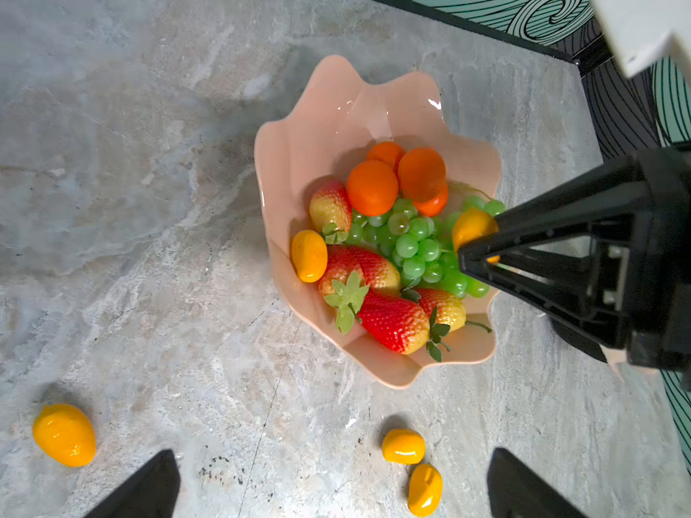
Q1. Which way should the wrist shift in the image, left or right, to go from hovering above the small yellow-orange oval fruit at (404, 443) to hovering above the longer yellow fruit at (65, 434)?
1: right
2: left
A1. 2

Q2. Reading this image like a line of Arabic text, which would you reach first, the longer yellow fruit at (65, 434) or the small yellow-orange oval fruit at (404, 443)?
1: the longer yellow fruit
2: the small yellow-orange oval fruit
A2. 2

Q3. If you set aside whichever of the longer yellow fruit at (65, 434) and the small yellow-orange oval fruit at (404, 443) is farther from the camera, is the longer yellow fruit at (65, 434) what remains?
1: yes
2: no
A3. 1

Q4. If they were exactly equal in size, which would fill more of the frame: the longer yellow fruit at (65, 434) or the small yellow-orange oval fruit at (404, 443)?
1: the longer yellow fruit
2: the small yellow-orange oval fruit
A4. 1

